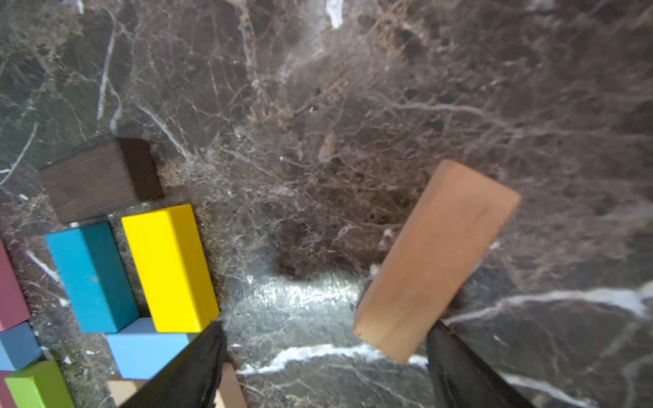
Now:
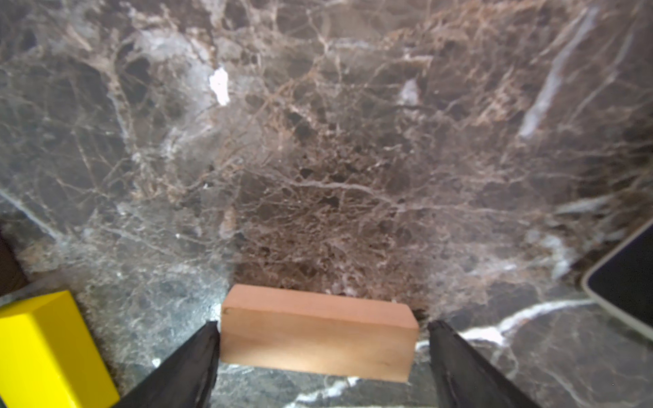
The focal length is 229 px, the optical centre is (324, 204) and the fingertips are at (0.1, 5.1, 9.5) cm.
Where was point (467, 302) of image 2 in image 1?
[595, 254]
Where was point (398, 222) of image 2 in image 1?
[512, 150]
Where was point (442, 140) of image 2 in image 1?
[582, 50]
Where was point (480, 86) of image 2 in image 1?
out of view
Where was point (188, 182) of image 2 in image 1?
[296, 106]
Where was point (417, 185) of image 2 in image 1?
[542, 106]
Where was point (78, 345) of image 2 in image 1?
[195, 250]
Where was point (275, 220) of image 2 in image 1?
[374, 145]
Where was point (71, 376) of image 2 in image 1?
[190, 273]
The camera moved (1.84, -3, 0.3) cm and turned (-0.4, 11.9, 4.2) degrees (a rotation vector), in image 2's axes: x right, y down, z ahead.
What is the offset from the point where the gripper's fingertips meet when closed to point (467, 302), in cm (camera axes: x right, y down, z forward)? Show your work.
Same point in image 1: (595, 254)
Lens distortion: small
With the camera's turn undone = (595, 254) rotated by (0.4, -11.9, -4.2) degrees = (504, 229)
Disparity in y = 229 - 302 = -73 px
Pixels from centre = 229 - 204 = 25 px
Depth = (focal length × move down - pixels from centre × move ahead) / disparity = (229 × (-3) - 25 × 0.3) / (-73) = (-687 - 7.5) / (-73) = -694.5 / (-73) = 9.5 cm
Right of the camera ≈ 6.0 cm
Down from the camera ≈ 3.8 cm
Offset = (right, down, depth) - fingertips = (6.0, 3.8, 9.5) - (0.1, 5.1, 9.5) = (5.9, -1.3, 0.0) cm
Would closing now pinch that exact spot? no
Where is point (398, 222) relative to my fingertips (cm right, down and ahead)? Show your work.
Same point in image 1: (512, 150)
Lens distortion: small
With the camera's turn undone = (512, 150) rotated by (0.4, -11.9, -4.2) degrees = (440, 145)
Disparity in y = 145 - 222 = -77 px
Pixels from centre = 145 - 204 = -59 px
Depth = (focal length × move down - pixels from centre × move ahead) / disparity = (229 × (-3) - (-59) × 0.3) / (-77) = (-687 - (-17.7)) / (-77) = -669.3 / (-77) = 8.7 cm
Right of the camera = (x - centre x) × depth / focal length = (398 - 324) × 8.7 / 229 = 2.8 cm
Down from the camera = (y - centre y) × depth / focal length = (222 - 204) × 8.7 / 229 = 0.7 cm
Offset = (right, down, depth) - fingertips = (2.8, 0.7, 8.7) - (0.1, 5.1, 9.5) = (2.7, -4.4, -0.8) cm
Would closing now pinch that exact spot? no
